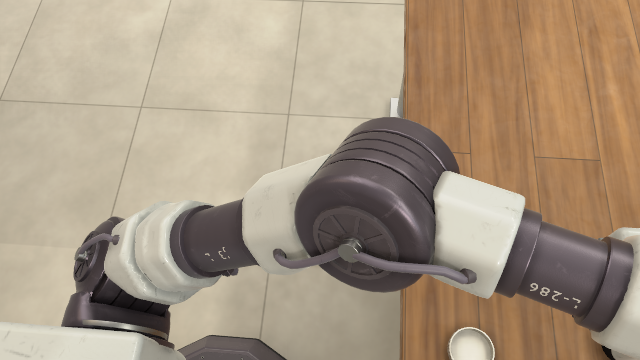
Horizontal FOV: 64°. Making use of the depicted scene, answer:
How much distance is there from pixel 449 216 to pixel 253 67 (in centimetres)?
190.3

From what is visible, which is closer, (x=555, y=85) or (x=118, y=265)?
(x=118, y=265)

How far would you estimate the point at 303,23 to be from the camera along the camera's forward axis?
7.262 feet

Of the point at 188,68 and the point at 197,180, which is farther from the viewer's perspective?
the point at 188,68

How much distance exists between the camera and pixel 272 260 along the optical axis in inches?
15.35

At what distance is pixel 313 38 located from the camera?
2175 mm

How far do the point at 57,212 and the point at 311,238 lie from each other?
179.5cm

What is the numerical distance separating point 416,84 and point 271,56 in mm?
1133

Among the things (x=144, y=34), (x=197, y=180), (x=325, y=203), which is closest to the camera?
(x=325, y=203)

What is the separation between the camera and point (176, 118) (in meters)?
2.025

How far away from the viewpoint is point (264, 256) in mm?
392

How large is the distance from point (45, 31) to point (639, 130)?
7.506 ft

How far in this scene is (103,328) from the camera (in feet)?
1.693

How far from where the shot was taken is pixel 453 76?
44.90 inches

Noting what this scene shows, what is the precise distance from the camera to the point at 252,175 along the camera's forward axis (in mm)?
1903

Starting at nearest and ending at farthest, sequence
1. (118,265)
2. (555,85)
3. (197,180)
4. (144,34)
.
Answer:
(118,265) < (555,85) < (197,180) < (144,34)

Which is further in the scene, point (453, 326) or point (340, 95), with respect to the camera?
point (340, 95)

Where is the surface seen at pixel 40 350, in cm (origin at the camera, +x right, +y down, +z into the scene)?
(-26.1, 15.9, 47.6)

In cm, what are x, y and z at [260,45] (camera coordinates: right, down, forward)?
(-25.3, -57.3, 217.0)

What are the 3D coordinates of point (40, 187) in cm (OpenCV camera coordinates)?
(-105.0, 2.8, 191.4)

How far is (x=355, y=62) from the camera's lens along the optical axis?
2.112 meters

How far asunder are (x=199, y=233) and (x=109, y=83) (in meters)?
1.882

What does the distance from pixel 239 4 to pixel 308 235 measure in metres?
2.122
